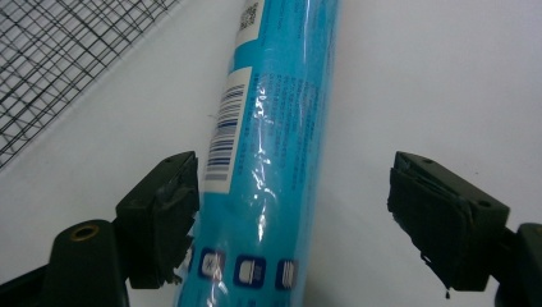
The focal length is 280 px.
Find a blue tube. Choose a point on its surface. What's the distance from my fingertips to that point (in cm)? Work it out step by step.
Where the fingertips would meet: at (292, 169), depth ≈ 11.2 cm
Blue tube: at (247, 266), depth ≈ 10.5 cm
Ahead = object depth − fingertip depth = 10.5 − 11.2 = -0.7 cm
Right of the fingertips ≈ -1.8 cm
Down from the fingertips ≈ 3.7 cm
Total distance = √(ahead² + right² + down²) = √((-0.7)² + (-1.8)² + 3.7²) = 4.2 cm
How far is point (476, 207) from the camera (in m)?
0.063
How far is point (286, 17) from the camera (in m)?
0.132
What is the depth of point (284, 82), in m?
0.124
